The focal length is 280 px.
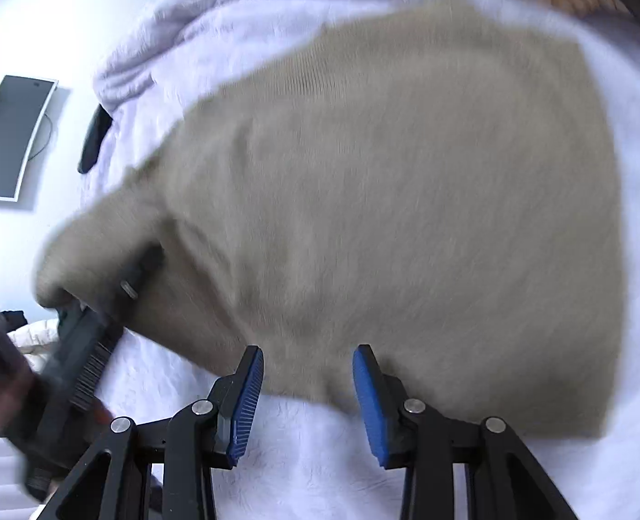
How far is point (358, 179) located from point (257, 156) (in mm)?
85

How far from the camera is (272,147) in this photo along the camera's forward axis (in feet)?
0.618

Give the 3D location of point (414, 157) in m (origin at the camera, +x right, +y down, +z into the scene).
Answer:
(0.051, -0.056, 0.139)

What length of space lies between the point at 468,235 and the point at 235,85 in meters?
0.243

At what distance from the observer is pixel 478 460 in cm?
5.2

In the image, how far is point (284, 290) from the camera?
0.547 feet

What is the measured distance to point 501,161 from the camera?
0.399 feet

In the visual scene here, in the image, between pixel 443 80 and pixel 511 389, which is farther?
pixel 443 80

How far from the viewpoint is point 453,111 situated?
0.435 feet

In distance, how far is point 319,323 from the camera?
0.507 ft

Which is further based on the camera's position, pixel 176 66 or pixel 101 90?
pixel 101 90

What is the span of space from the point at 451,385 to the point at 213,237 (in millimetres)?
192

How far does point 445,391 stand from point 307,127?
17.9 cm

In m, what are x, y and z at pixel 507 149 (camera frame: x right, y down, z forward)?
(0.102, -0.062, 0.120)

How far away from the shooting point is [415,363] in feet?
0.426

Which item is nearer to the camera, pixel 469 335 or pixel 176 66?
pixel 469 335

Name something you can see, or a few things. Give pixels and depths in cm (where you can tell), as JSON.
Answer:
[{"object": "curved monitor", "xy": [7, 135]}, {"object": "sweater", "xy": [382, 198], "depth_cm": 14.4}]

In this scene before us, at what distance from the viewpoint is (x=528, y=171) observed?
0.112 meters
